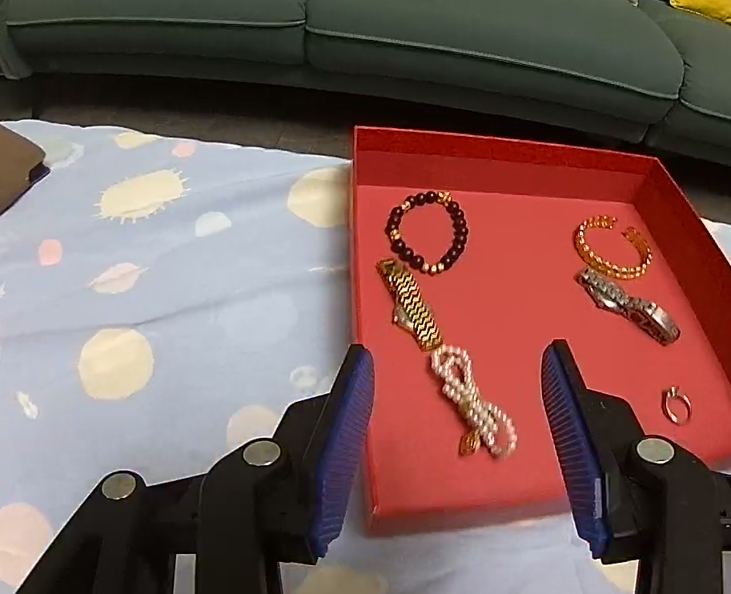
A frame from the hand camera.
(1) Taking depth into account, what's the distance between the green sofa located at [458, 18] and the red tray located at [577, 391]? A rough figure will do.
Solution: 78 cm
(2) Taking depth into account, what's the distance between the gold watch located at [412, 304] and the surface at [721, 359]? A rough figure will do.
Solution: 21 cm
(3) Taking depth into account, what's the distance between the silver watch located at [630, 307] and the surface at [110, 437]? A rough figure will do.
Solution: 30 cm
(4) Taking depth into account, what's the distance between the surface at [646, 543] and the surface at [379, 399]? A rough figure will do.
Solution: 18 cm
